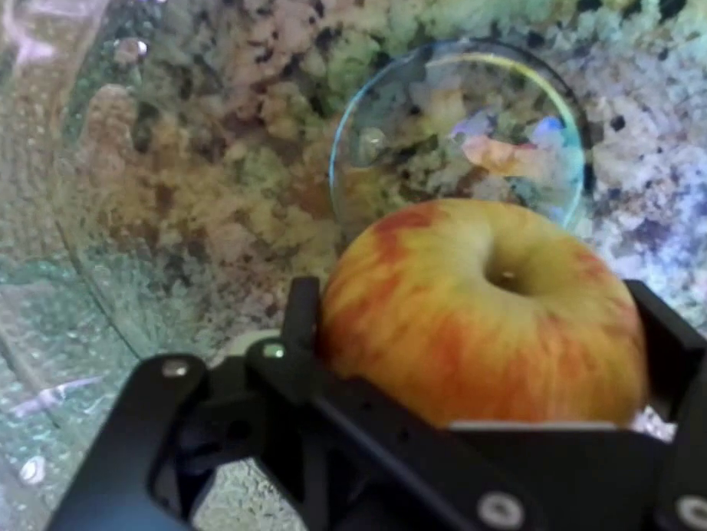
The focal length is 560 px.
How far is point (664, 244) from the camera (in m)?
0.203
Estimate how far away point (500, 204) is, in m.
0.153
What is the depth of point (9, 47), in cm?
18.8
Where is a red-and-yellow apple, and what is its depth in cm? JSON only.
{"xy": [475, 340], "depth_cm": 11.2}
